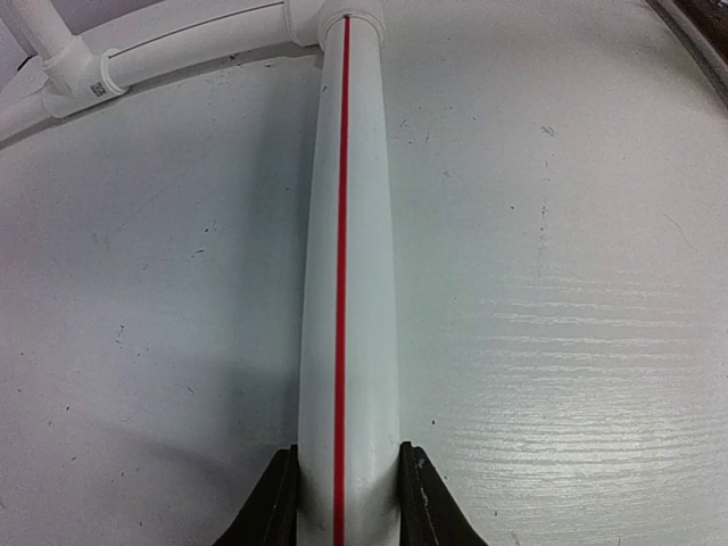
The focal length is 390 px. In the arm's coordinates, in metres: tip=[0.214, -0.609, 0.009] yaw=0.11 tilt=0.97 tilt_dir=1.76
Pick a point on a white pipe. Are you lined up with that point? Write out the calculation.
White pipe: at (347, 505)
Where the gripper would land if lowered straight down: (358, 462)
Offset right in the image ≈ 0.001 m
Offset up in the image ≈ -0.010 m
Image right, in the arm's axes = (cos(yaw), sin(yaw)) = (cos(0.11), sin(0.11)) = (0.994, 0.110)
Image up, in the arm's axes = (-sin(yaw), cos(yaw)) = (-0.110, 0.994)
Move = offset right * image right + offset up * image up = 0.001 * (0.994, 0.110) + (-0.010) * (-0.110, 0.994) = (0.002, -0.010) m
New position = tip + move = (0.214, -0.609) + (0.002, -0.010) = (0.216, -0.619) m
Length of the move = sqrt(0.002^2 + (-0.010)^2) = 0.010 m
Lined up (within 0.02 m)? 0.010 < 0.02, so yes
